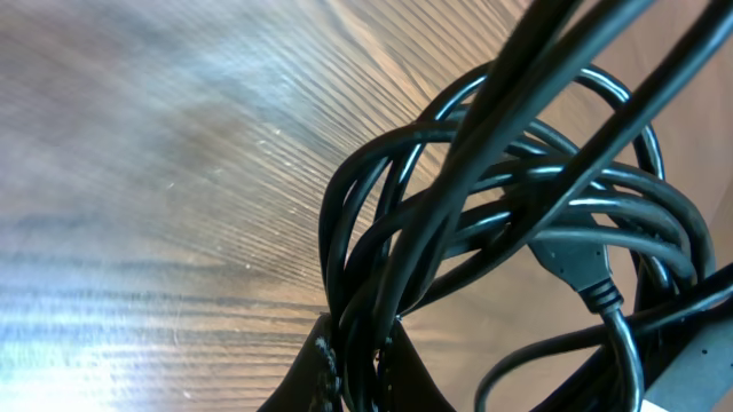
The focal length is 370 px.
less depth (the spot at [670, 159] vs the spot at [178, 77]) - the spot at [178, 77]
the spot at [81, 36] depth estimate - 6 inches
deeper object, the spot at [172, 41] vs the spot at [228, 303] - the spot at [228, 303]
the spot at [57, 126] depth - 6 inches
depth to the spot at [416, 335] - 13 inches
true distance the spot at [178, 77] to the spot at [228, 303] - 5 inches
